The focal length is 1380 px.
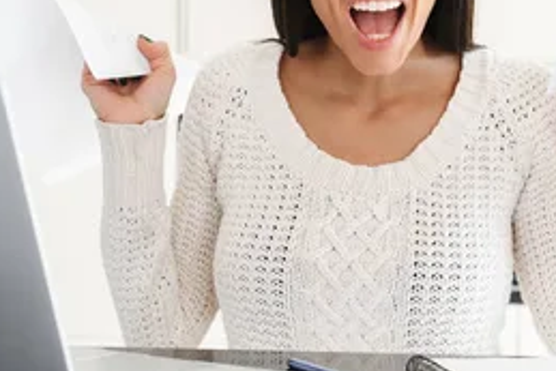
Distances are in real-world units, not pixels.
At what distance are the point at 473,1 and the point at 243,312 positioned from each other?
0.48m

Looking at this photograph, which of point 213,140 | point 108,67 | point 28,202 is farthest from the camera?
point 213,140

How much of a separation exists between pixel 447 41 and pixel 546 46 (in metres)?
1.45

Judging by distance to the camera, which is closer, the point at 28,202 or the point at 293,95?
the point at 28,202

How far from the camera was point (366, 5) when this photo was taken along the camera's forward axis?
5.11 ft

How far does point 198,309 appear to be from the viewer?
169 centimetres

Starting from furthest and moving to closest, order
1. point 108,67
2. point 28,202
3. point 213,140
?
point 213,140 → point 108,67 → point 28,202

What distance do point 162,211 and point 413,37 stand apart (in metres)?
0.35

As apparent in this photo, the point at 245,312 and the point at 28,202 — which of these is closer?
the point at 28,202

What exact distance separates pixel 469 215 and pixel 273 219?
0.74 feet

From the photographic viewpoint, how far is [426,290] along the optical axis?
155 centimetres

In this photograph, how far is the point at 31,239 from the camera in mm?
751

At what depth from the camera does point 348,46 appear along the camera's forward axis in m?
1.61

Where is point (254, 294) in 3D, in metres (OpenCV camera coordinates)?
(-0.03, 0.13, 1.60)

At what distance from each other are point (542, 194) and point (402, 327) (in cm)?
22

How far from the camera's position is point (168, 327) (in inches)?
64.0

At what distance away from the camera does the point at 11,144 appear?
73cm

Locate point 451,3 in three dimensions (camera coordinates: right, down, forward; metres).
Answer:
(0.21, -0.22, 1.68)

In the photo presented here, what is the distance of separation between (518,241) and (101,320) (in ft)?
5.71

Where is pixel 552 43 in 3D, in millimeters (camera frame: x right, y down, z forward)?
(625, -322, 3118)

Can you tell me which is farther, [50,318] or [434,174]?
[434,174]

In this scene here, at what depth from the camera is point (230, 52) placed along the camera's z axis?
5.81 ft

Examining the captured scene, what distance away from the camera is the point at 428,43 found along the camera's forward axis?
1739 mm
